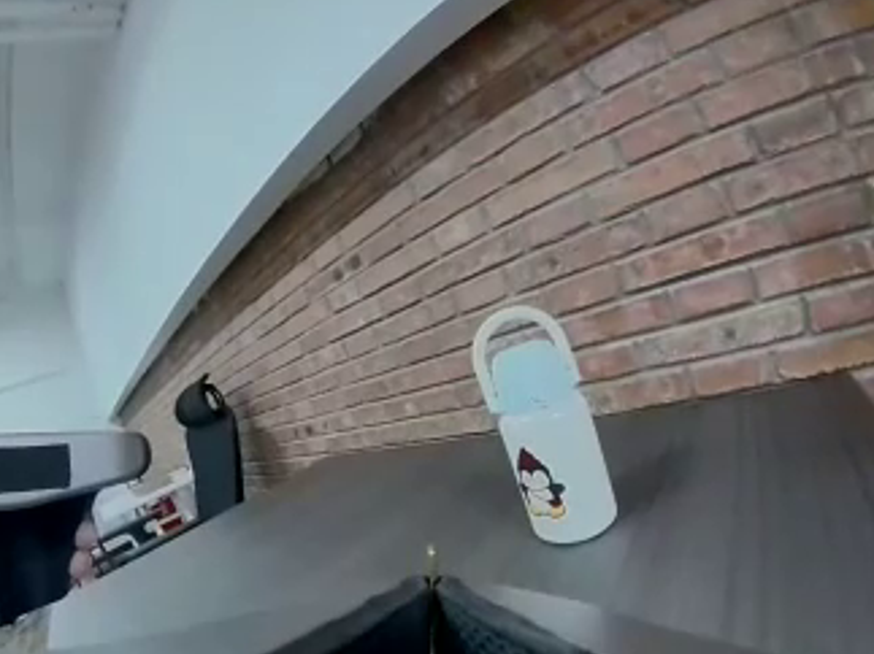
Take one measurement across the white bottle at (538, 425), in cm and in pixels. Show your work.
Physical size ≈ 7.8 cm
Edges: (503, 438), (588, 409)
Size in the image = √((588 - 503)² + (438 - 409)²) = 90 px
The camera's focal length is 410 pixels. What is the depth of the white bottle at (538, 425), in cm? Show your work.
Distance = focal length × physical size / size in the image = 410 × 7.8 / 90 = 35.5 cm
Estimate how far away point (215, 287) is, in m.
1.370
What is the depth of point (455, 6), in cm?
47.3
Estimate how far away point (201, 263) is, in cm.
108.2
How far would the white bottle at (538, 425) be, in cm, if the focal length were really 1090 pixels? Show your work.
Distance = focal length × physical size / size in the image = 1090 × 7.8 / 90 = 94.5 cm
